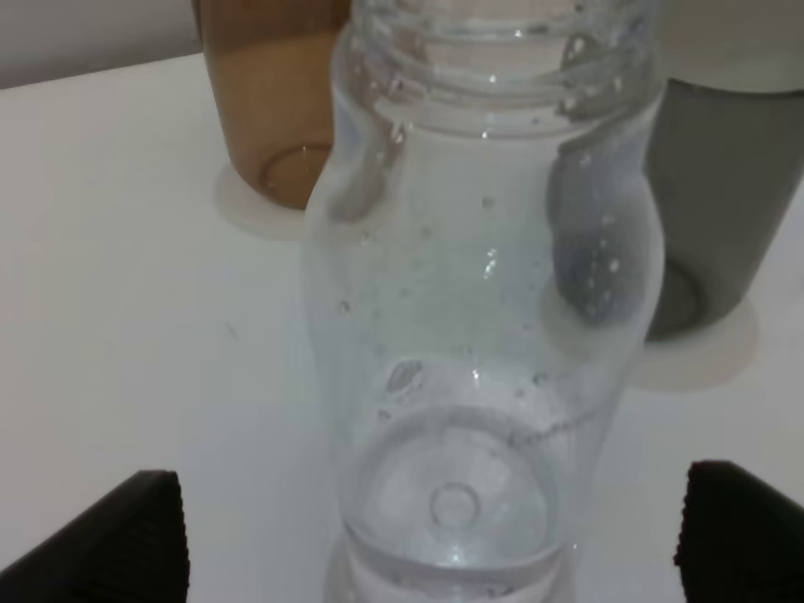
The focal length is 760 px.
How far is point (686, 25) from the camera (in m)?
0.253
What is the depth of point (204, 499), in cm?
21.7
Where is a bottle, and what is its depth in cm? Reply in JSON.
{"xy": [442, 373], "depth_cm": 24.9}
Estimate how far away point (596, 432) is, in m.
0.233
